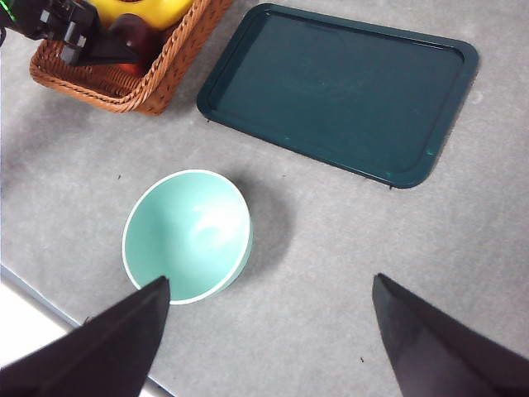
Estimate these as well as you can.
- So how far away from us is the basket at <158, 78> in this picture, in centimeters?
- Roughly 38.9 cm
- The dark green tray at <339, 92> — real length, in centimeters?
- Roughly 27.0 cm
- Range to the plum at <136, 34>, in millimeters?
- Roughly 429 mm
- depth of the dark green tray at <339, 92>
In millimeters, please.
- Roughly 388 mm
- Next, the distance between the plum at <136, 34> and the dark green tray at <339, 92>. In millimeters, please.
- Roughly 241 mm
